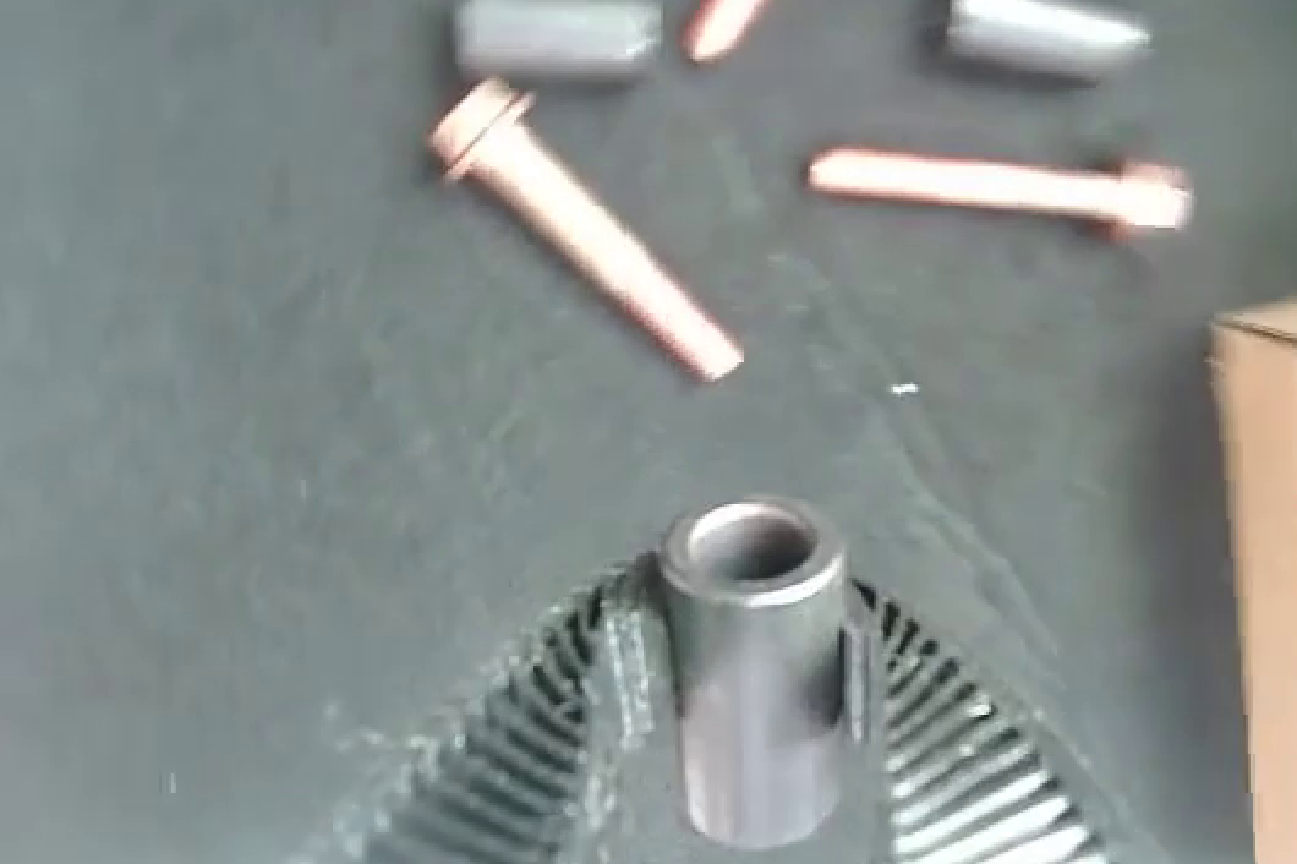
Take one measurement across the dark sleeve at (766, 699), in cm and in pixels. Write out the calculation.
Actual size ≈ 4.1 cm
Opposite edges: (746, 502), (782, 845)
Size in pixels = sqrt((782 - 746)^2 + (845 - 502)^2) = 345 px
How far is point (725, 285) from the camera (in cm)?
23.6
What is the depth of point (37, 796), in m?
0.242
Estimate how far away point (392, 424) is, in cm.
23.2
